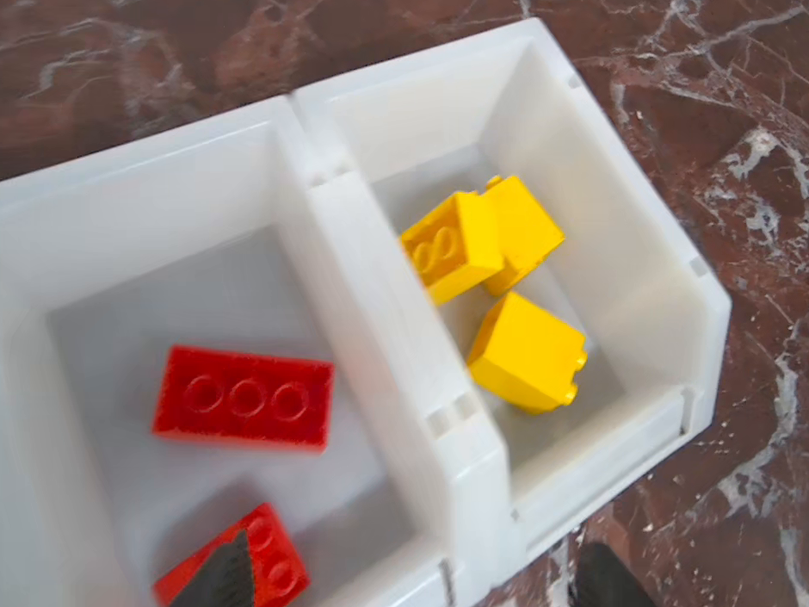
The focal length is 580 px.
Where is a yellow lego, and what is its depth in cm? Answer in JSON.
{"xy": [528, 356], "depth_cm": 24.4}
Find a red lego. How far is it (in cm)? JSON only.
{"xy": [229, 399], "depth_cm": 22.4}
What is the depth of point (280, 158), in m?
0.216
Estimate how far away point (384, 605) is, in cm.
19.0
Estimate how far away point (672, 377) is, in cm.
25.3
